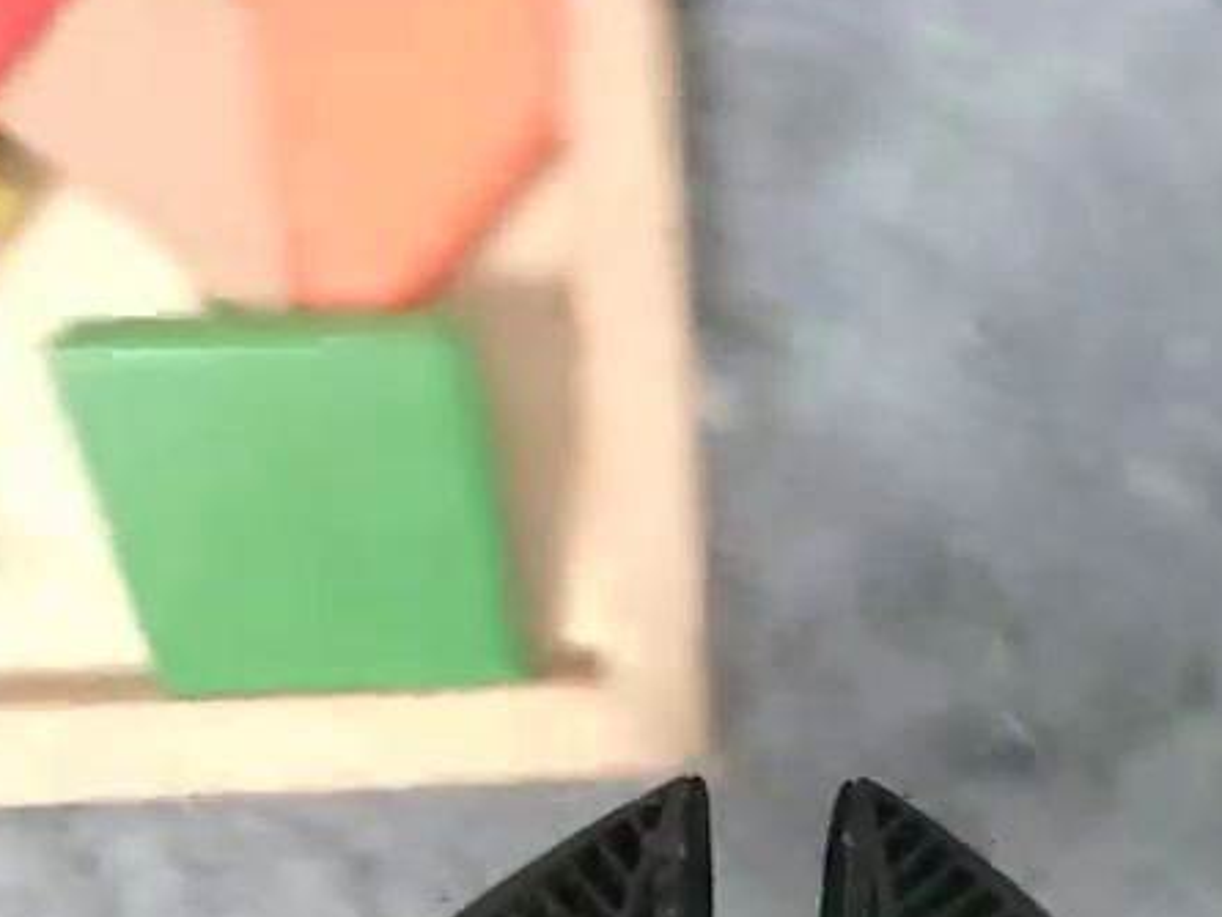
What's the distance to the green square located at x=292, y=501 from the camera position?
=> 11.9 centimeters or so.
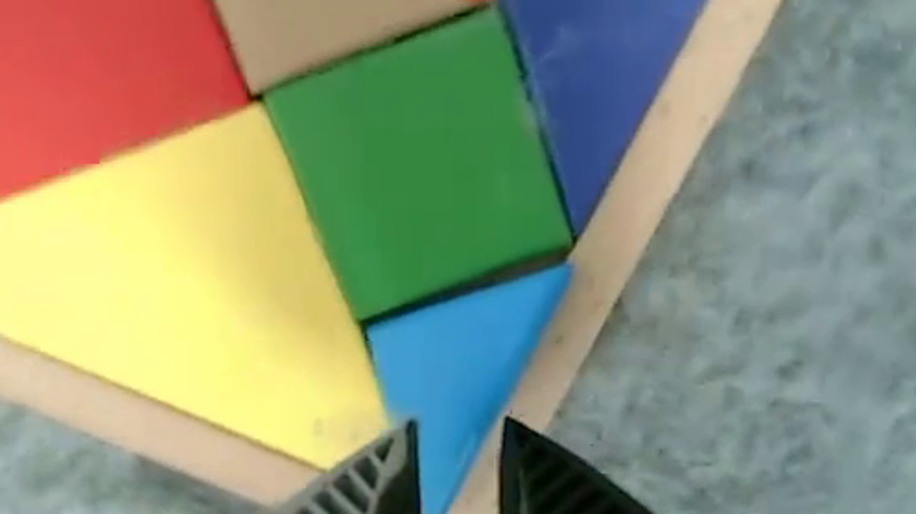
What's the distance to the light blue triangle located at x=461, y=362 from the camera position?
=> 13.0 centimeters or so.
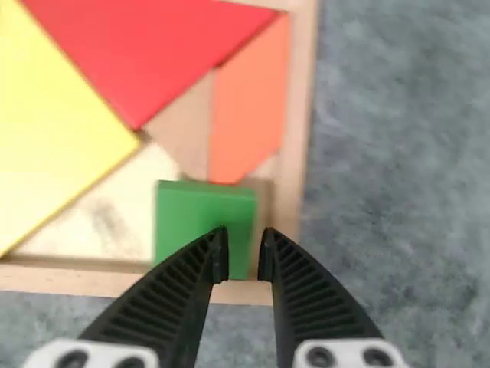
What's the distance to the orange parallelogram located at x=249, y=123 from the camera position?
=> 13.7 centimeters or so.
